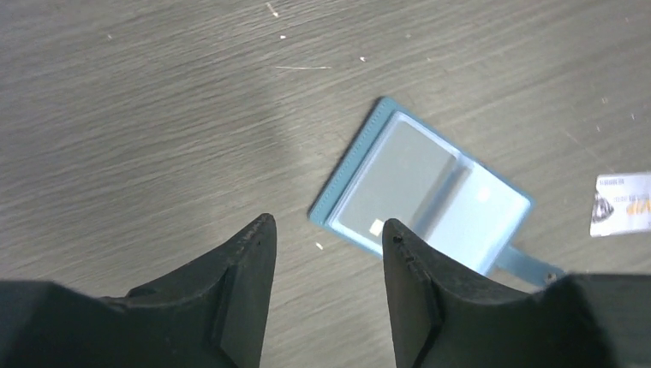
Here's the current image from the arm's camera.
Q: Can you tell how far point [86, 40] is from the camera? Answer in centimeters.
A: Approx. 22.3 centimetres.
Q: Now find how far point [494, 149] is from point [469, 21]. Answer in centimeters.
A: Approx. 9.7 centimetres.
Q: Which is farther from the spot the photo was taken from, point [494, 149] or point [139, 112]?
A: Point [494, 149].
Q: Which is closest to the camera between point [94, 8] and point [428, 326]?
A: Point [428, 326].
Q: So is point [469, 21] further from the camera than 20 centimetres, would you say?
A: Yep.
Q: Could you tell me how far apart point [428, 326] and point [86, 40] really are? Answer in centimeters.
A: Approx. 25.0 centimetres.
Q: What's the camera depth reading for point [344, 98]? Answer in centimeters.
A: Approx. 25.7 centimetres.
